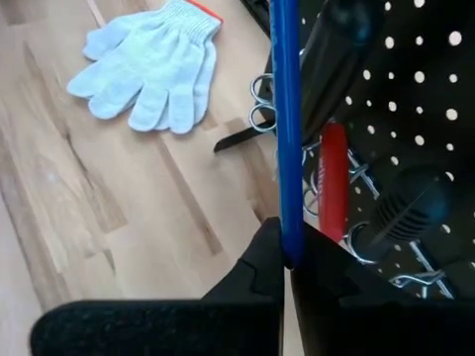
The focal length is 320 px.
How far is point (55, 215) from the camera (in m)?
0.286
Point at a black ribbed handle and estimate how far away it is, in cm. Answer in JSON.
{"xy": [404, 210], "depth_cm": 13.0}
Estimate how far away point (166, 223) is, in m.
0.300
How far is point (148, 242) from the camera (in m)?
0.291
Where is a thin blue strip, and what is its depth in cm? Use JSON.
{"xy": [286, 129], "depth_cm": 7.4}
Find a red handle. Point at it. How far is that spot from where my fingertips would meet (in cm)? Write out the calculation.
Where the fingertips would meet: pixel (288, 235), depth: about 10.9 cm
Red handle: pixel (333, 178), depth: about 18.4 cm
Forward = object depth - fingertip depth = 18.4 - 10.9 = 7.5 cm
Right of the fingertips: about 3.3 cm
Down from the fingertips: about -2.0 cm
Straight-line distance = sqrt(forward^2 + right^2 + down^2) = sqrt(7.5^2 + 3.3^2 + (-2.0)^2) = 8.4 cm
